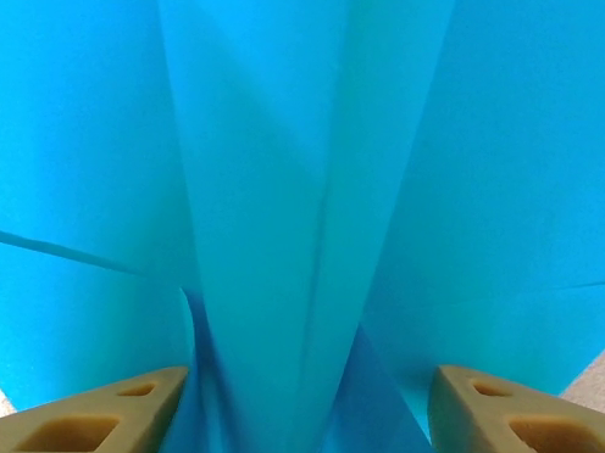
**Question:** How far does the camera sit from the plane located at 315,169 (mm)? No need to be exact. Write numbers in words.
**Answer:** Seventy-five millimetres.

**Question:** Less than 190 millimetres between the lens and the spot at pixel 17,396? Return a boolean.
**Answer:** True

**Question:** What is the Euclidean distance between the plane located at 315,169 and the spot at pixel 286,151 (mm)? No need to be exact. Write numbers in words.
**Answer:** Five millimetres.

**Question:** For this image, determine the depth of the spot at pixel 286,151. (Unit: mm) No need to be exact. Write numbers in words.
**Answer:** Seventy-four millimetres.

**Question:** I'm checking: the spot at pixel 481,32 further than 100 millimetres from the camera? Return a boolean.
**Answer:** False

**Question:** Is the spot at pixel 12,38 out past 36 millimetres from the camera? Return a boolean.
**Answer:** True

